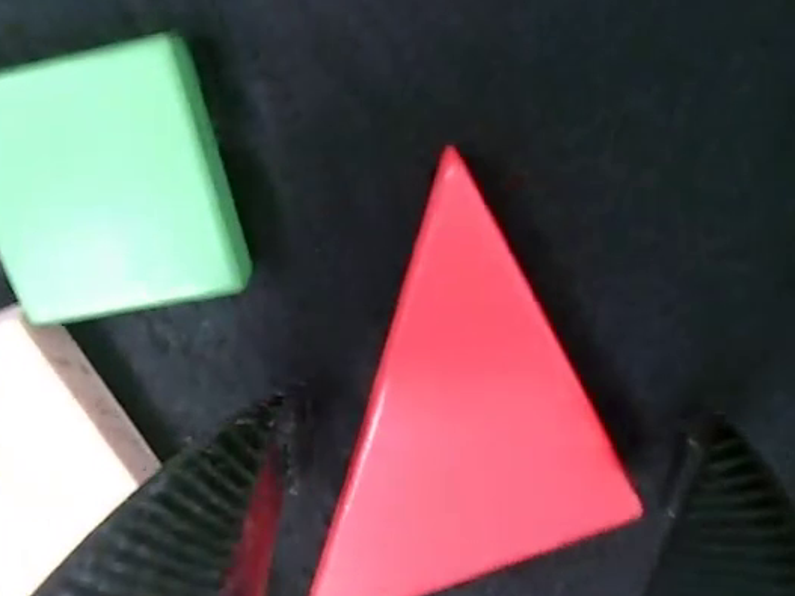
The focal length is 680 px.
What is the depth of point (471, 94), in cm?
9.6
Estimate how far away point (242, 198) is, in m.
0.10
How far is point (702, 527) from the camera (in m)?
0.09
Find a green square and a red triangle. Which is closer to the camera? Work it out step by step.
Green square: pixel (86, 156), depth ≈ 9.5 cm
Red triangle: pixel (486, 468), depth ≈ 11.6 cm
Compare the depths: 9.5 < 11.6
Closer: green square
